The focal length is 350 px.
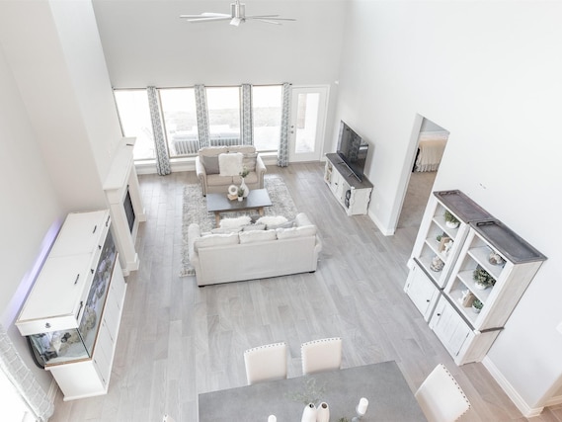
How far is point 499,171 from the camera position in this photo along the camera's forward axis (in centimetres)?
435

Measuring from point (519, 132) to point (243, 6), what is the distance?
142 inches

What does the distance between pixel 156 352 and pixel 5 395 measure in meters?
1.71

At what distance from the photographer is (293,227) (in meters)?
5.80

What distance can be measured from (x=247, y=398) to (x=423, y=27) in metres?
5.69

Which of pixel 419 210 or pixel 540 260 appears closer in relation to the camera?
pixel 540 260

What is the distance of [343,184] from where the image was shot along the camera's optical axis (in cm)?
786

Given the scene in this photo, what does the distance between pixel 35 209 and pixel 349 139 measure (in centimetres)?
601

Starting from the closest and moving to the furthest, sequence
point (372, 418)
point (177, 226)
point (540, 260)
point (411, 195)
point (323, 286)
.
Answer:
point (372, 418), point (540, 260), point (323, 286), point (177, 226), point (411, 195)

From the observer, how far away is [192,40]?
25.7ft

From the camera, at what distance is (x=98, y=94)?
5.36m

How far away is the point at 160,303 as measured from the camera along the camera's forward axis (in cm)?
540

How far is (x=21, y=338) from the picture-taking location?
362cm

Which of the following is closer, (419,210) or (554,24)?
(554,24)

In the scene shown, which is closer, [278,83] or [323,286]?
[323,286]

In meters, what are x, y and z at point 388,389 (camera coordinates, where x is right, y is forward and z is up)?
(1.04, 3.40, -1.73)

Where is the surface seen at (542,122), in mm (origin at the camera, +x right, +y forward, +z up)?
(2749, 3768, 936)

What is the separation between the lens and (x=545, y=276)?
3827 millimetres

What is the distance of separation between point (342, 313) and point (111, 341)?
3310 millimetres

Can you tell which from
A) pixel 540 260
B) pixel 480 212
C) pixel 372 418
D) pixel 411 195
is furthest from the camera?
pixel 411 195

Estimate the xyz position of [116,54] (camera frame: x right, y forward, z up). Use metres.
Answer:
(-3.68, 7.64, 3.48)

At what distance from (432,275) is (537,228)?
1535mm

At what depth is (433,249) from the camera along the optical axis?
16.6 ft
